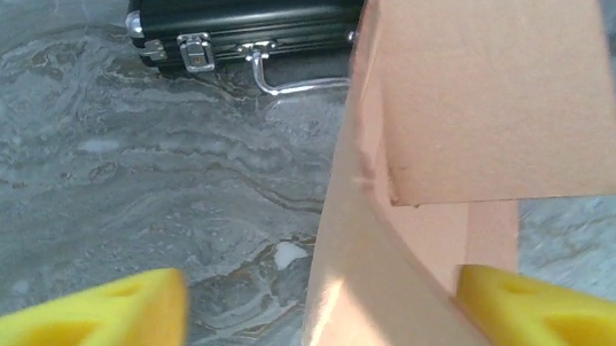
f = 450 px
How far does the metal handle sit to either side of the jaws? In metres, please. left 0.049
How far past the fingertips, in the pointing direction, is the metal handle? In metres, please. 0.294
